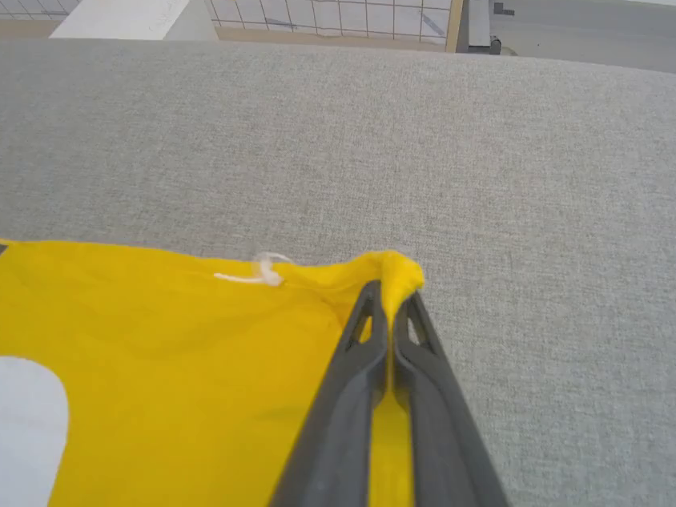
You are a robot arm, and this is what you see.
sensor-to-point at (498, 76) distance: 25.1 centimetres
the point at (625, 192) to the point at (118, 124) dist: 28.5 centimetres
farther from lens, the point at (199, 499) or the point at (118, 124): the point at (118, 124)
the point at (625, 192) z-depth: 19.2 centimetres
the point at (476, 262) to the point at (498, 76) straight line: 14.6 centimetres
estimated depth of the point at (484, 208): 19.3 centimetres
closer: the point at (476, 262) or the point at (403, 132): the point at (476, 262)
